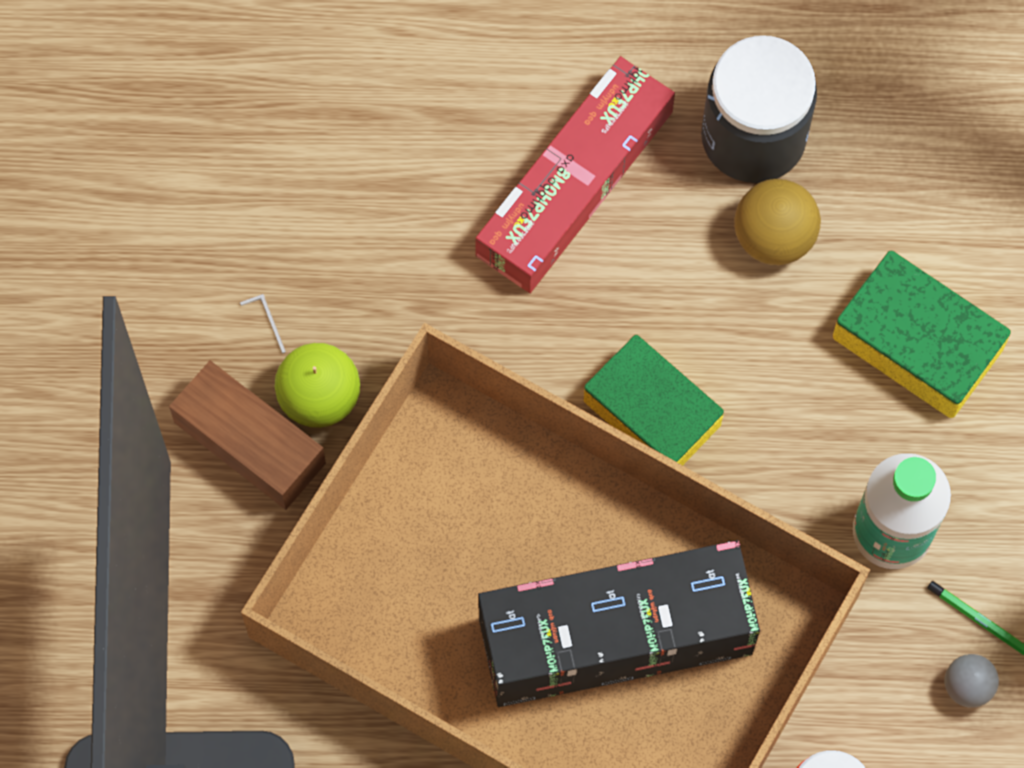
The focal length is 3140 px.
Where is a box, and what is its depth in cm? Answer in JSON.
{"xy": [618, 623], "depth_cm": 227.9}
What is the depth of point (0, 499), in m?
2.389
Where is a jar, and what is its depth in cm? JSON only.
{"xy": [758, 109], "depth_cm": 237.9}
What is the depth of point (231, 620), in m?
2.359
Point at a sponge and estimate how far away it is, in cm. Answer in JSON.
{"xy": [921, 333], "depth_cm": 239.2}
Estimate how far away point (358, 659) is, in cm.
234.7
